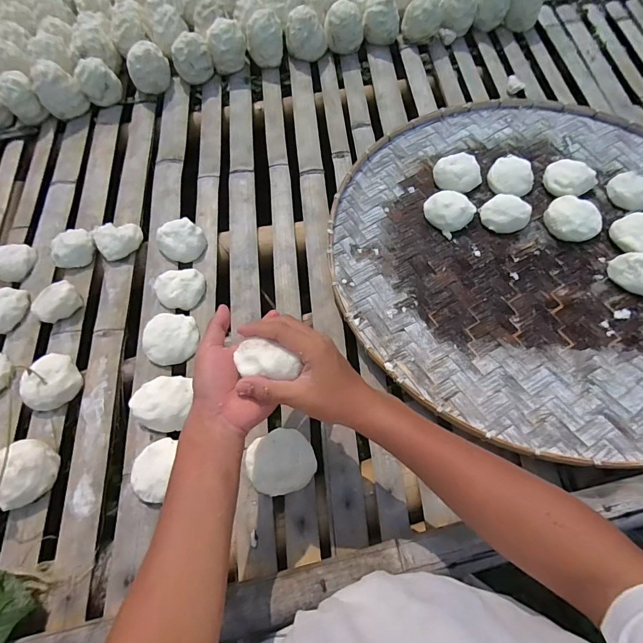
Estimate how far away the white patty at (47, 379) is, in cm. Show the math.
Edges: (21, 400), (76, 366)
Actual size ≈ 9.7 cm
Apparent size = √((76 - 21)² + (400 - 366)²) = 65 px
Focal length ≈ 390 px
Distance from the camera = focal length × actual size / apparent size = 390 × 9.7 / 65 = 58.2 cm
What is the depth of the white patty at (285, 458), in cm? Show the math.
Edges: (244, 462), (317, 462)
Actual size ≈ 9.7 cm
Apparent size = 317 - 244 = 73 px
Distance from the camera = focal length × actual size / apparent size = 390 × 9.7 / 73 = 51.8 cm
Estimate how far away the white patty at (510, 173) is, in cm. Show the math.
Edges: (486, 176), (534, 176)
Actual size ≈ 8.8 cm
Apparent size = 534 - 486 = 48 px
Distance from the camera = focal length × actual size / apparent size = 390 × 8.8 / 48 = 71.5 cm
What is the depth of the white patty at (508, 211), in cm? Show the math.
Edges: (478, 212), (532, 212)
Actual size ≈ 9.3 cm
Apparent size = 532 - 478 = 54 px
Distance from the camera = focal length × actual size / apparent size = 390 × 9.3 / 54 = 67.2 cm
